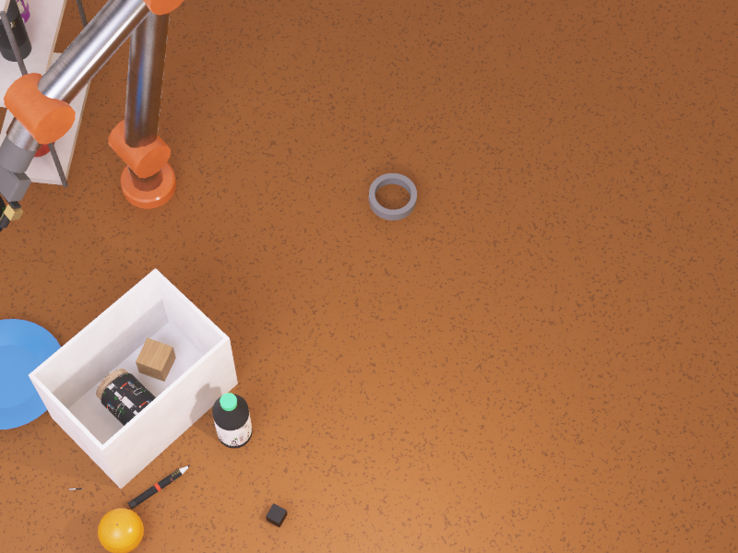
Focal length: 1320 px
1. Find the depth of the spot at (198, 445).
2.53 m
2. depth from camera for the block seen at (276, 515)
2.44 m
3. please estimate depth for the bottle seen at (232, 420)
2.42 m
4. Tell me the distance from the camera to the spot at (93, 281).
2.68 m
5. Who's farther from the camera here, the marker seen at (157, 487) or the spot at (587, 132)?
the spot at (587, 132)
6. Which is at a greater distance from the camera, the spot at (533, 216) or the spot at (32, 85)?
the spot at (533, 216)
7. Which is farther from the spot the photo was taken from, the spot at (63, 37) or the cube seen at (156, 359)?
the spot at (63, 37)
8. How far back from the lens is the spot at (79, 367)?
2.47 m
